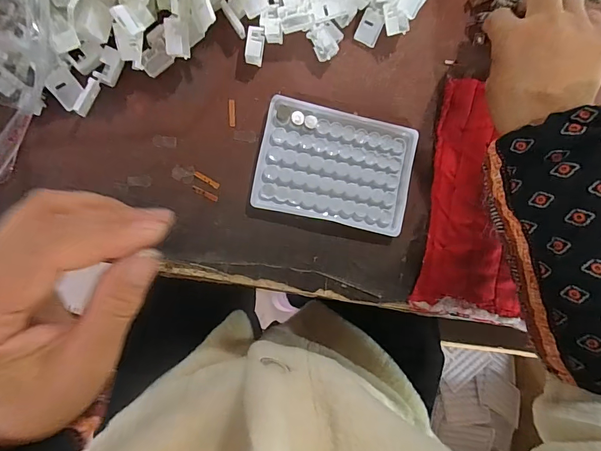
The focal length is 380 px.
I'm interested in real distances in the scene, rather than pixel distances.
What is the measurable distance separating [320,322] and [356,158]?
0.237 metres

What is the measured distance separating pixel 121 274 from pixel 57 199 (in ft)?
0.167

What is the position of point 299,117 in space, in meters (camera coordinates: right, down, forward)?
(-0.001, -0.090, 0.319)

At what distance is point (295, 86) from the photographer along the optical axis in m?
0.326

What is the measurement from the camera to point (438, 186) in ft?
1.110

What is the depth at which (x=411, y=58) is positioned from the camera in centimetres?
34.6

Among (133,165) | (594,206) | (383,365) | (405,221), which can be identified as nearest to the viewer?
(594,206)

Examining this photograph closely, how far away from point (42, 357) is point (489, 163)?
30.2 centimetres

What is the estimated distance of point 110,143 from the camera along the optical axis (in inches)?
11.88

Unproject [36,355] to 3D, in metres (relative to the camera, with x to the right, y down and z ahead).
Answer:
(-0.108, 0.053, 0.158)

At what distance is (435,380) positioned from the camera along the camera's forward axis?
0.515 meters

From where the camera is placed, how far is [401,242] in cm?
33.8

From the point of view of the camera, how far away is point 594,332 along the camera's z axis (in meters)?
0.236

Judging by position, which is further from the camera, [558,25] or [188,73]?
[188,73]

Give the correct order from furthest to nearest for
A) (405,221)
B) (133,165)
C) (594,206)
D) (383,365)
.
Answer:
(383,365) → (405,221) → (133,165) → (594,206)

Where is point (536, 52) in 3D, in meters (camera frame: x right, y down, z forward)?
(0.162, -0.118, 0.261)

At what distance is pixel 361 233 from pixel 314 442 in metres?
0.169

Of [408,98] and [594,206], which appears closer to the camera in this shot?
[594,206]

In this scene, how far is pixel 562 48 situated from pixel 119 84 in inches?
12.74

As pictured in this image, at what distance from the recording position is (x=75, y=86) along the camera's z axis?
28.7 cm

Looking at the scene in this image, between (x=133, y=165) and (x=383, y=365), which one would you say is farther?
(x=383, y=365)

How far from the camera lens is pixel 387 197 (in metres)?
0.334

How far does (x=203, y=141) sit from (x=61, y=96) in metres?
0.105
